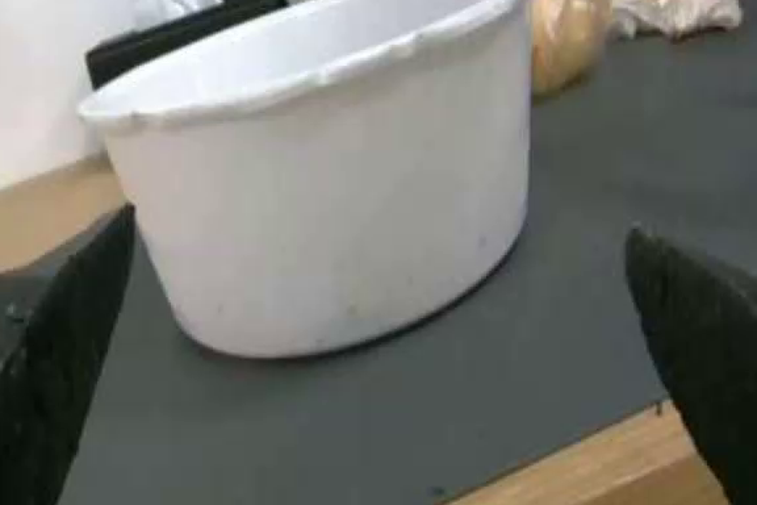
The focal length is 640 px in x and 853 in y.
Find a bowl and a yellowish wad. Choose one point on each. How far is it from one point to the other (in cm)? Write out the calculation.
Bowl: at (330, 151), depth ≈ 23.3 cm
Yellowish wad: at (564, 34), depth ≈ 45.6 cm
Gap across the image ≈ 19.0 cm
Depth gap = 45.6 − 23.3 = 22.3 cm
Total distance = √(gap across the image² + depth gap²) = √(19.0² + 22.3²) = 29.3 cm
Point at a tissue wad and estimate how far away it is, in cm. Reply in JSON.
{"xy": [678, 12], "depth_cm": 50.1}
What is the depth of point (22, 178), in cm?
77.1
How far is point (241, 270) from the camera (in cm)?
26.0
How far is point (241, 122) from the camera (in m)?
0.23
